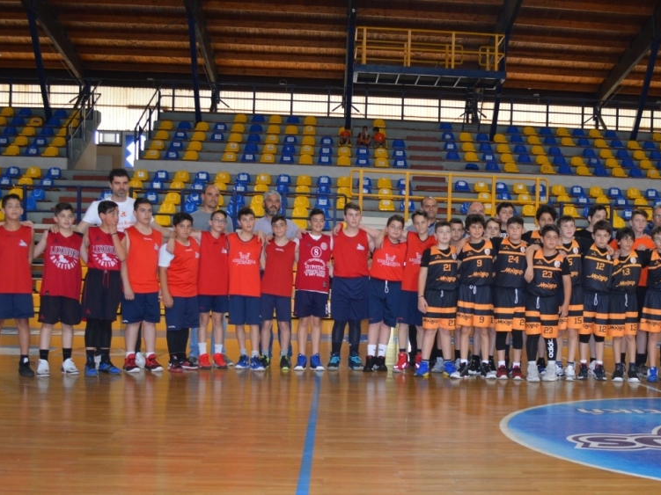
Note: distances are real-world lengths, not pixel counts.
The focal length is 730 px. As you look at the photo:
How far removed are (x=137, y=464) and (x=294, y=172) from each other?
51.6 ft

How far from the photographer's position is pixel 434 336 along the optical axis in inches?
308

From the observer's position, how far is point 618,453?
4.61 m

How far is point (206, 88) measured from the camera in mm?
23943

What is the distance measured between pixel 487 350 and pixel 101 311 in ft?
13.3

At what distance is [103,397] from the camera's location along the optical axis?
627cm

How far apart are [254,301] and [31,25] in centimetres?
1488

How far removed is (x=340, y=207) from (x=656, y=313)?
27.5 feet

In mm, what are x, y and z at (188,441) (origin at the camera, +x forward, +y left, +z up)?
(4791, 925, -1271)

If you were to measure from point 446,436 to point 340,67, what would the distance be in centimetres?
1940

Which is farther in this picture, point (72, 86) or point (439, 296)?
point (72, 86)

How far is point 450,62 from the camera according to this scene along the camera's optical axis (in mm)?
21653

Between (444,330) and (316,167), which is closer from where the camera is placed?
(444,330)

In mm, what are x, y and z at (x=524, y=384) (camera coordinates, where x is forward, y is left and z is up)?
(7328, -1961, -1390)

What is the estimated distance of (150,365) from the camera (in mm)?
7798

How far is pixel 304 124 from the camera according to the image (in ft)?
73.3

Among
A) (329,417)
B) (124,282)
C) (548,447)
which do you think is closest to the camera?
(548,447)

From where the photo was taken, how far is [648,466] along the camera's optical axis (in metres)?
4.27

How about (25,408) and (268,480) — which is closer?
(268,480)

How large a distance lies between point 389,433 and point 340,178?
12705 millimetres

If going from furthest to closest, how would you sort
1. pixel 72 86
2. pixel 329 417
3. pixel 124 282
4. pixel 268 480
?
pixel 72 86, pixel 124 282, pixel 329 417, pixel 268 480

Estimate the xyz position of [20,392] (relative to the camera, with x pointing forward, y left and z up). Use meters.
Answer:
(6.48, 2.72, -1.27)

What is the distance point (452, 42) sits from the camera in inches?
765
